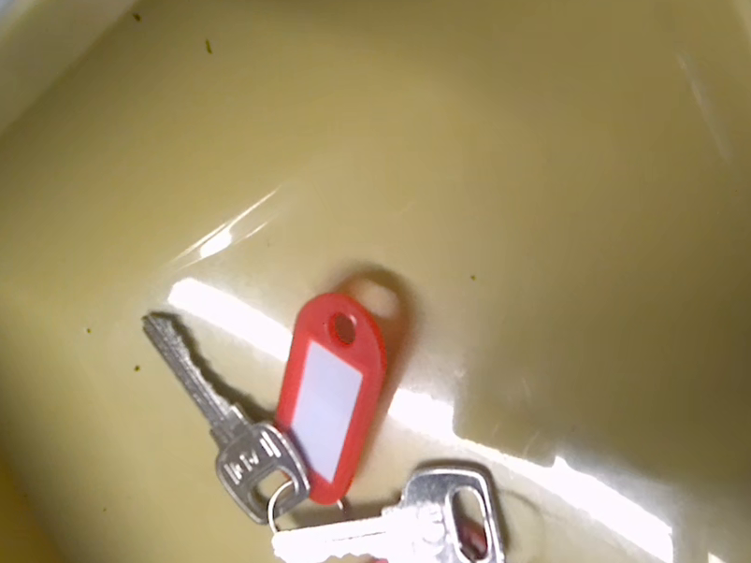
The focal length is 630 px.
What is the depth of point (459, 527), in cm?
13.8
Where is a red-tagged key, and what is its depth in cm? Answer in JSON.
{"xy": [335, 369], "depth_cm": 13.1}
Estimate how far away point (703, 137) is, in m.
0.111
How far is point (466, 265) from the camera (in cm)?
12.7
